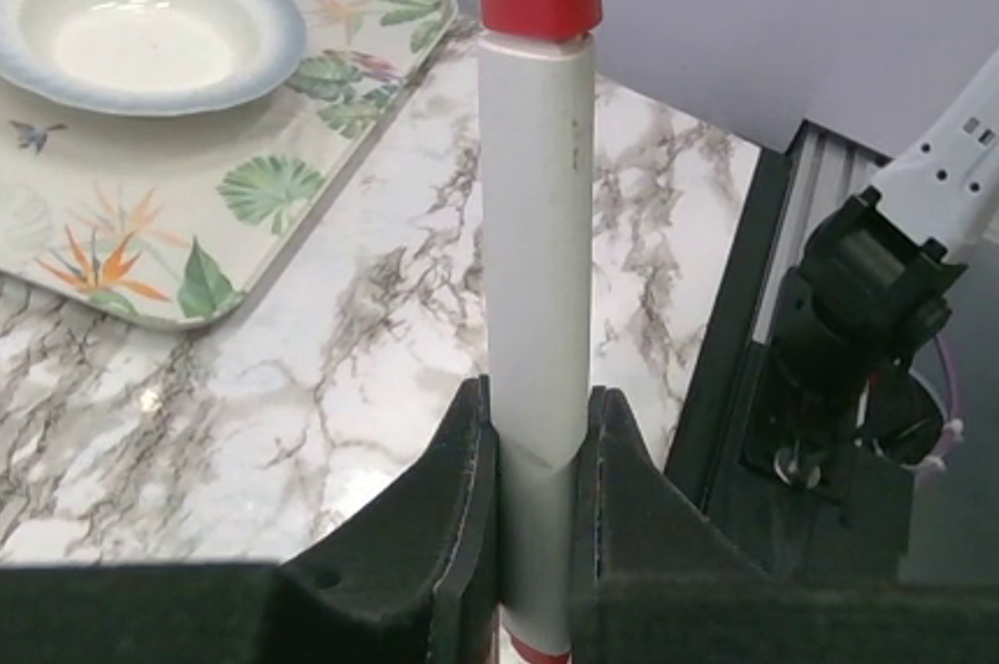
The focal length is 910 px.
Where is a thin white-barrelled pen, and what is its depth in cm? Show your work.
Location: (535, 235)
Edge pixels: (483, 198), (590, 193)
Span in pixels = √((590 − 483)² + (198 − 193)²) = 107 px
True span ≈ 1.2 cm
Distance = focal length × true span / span in pixels = 910 × 1.2 / 107 = 10.2 cm
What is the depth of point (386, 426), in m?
0.50
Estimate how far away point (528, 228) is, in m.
0.10
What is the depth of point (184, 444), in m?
0.46
